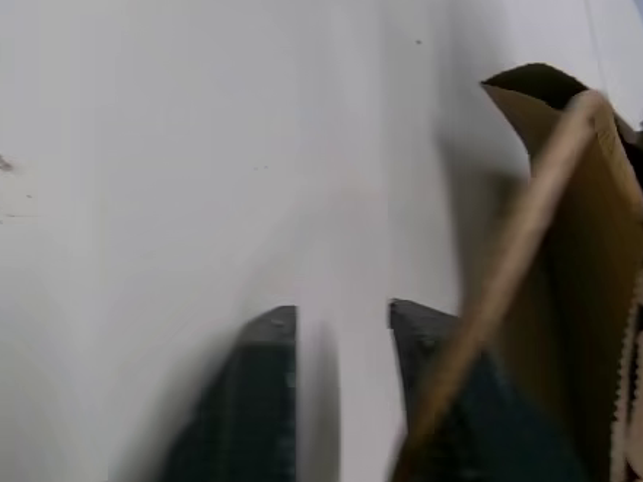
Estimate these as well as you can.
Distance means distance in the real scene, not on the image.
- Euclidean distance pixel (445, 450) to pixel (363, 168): 3.6 inches
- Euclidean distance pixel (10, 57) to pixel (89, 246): 1.2 inches
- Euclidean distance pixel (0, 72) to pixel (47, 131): 0.4 inches
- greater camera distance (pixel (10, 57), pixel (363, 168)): pixel (363, 168)
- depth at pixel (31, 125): 3.3 inches
